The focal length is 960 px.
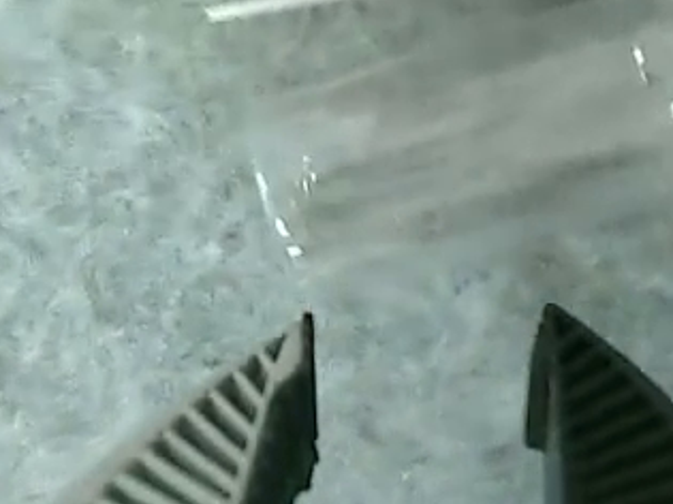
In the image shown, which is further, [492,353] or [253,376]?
[492,353]

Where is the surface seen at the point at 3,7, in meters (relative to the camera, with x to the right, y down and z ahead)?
(-0.072, -0.053, 0.215)

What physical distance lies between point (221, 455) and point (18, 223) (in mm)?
126

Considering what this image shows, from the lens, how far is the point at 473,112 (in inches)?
7.80

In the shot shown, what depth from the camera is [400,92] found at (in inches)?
7.90

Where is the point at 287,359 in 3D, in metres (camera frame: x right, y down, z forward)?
(-0.006, 0.014, 0.127)

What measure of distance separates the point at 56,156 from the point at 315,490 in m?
0.091

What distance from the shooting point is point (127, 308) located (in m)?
0.214

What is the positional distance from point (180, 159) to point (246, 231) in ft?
0.070

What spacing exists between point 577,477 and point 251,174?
121 millimetres

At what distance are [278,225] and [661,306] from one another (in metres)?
0.082

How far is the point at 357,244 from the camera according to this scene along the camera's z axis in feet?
0.670

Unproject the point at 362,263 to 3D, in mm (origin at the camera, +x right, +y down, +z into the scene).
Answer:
(5, 3, 204)

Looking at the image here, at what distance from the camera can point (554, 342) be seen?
0.129 meters

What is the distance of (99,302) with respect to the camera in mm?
215

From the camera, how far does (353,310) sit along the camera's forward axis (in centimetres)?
20.5

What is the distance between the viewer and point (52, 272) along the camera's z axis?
0.708ft

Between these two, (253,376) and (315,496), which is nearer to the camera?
(253,376)

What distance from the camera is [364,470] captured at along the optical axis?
0.207 meters

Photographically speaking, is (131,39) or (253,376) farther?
(131,39)

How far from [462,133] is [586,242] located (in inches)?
1.35
